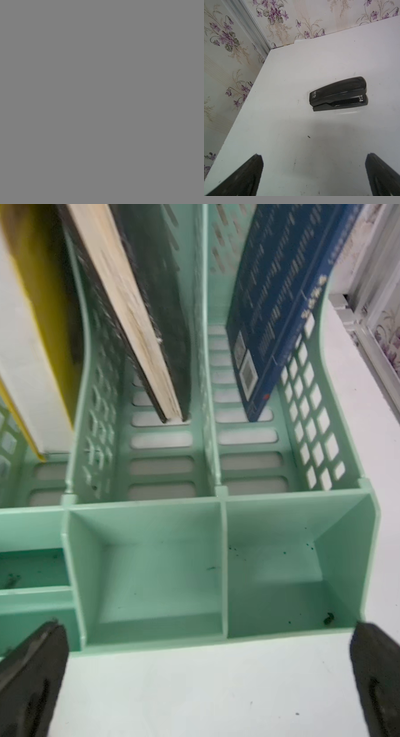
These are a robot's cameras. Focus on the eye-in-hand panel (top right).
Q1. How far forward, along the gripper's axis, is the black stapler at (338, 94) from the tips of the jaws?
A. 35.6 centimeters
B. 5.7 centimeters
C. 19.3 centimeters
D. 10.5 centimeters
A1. D

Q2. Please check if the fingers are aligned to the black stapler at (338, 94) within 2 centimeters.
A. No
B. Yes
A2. A

